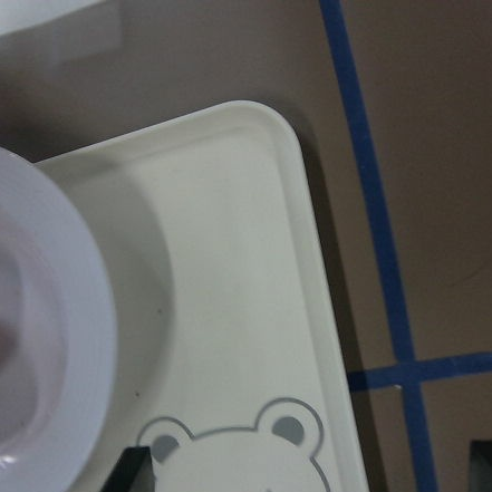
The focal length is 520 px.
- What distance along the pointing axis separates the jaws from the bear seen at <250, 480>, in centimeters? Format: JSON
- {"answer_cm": 10.3}
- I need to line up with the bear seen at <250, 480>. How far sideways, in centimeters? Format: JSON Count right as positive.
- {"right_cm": -2.2}
